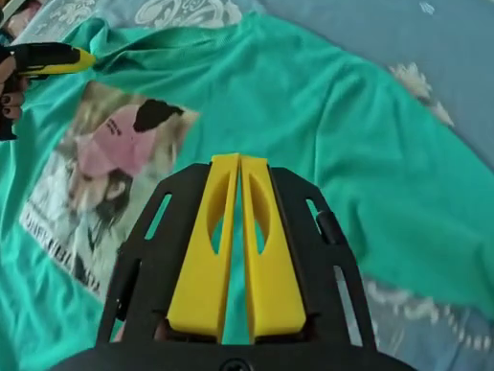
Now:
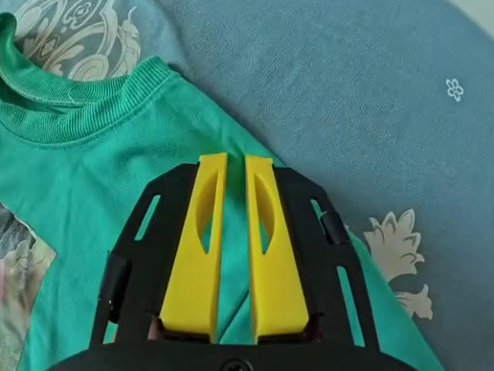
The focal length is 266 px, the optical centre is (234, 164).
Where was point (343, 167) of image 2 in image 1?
[366, 45]
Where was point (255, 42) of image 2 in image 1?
[306, 2]
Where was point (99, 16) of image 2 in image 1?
[208, 3]
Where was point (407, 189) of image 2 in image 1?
[407, 53]
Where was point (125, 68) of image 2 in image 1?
[235, 21]
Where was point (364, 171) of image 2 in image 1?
[378, 46]
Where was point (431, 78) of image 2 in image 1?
[410, 5]
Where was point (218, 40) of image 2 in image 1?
[286, 3]
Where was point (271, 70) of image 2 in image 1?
[317, 12]
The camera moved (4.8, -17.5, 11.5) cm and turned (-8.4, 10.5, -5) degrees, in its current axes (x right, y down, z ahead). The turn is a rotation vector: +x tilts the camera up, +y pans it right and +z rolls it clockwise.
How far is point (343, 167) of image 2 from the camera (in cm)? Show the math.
In image 1: (366, 45)
Lens distortion: too large to triangulate
Estimated depth ≈ 17.2 cm
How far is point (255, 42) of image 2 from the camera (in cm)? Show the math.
In image 1: (306, 2)
Lens distortion: too large to triangulate
Estimated depth ≈ 19.6 cm
